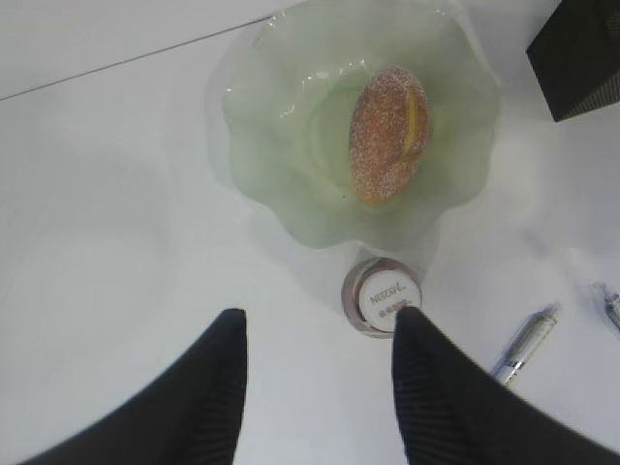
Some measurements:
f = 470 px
Prompt: How much space is there between your fingertips and the pen holder @ (573, 53)? A rough figure will do. Answer in a sentence.
Response: Measured at the fingertips, my distance to the pen holder @ (573, 53) is 14 in.

